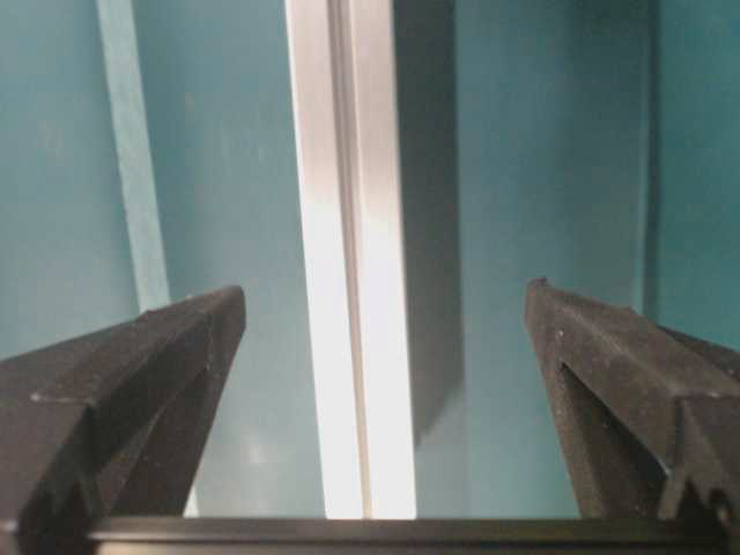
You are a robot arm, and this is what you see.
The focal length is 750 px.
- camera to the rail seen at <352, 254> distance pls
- 22 cm
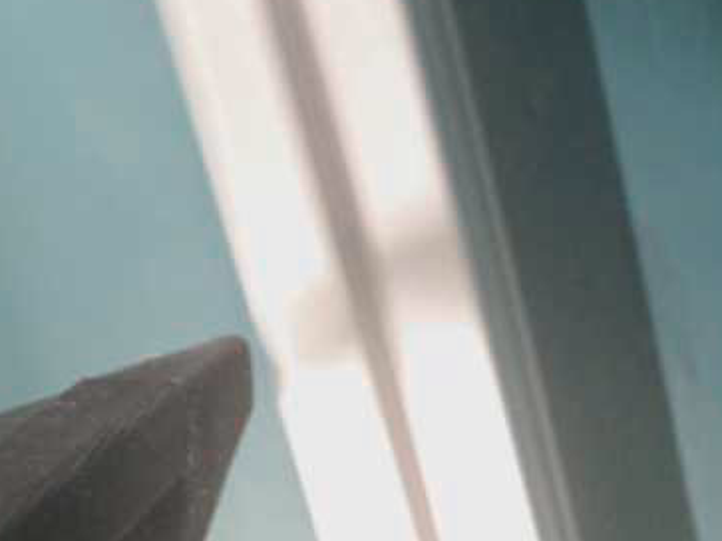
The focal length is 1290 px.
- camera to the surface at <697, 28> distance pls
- 21 cm
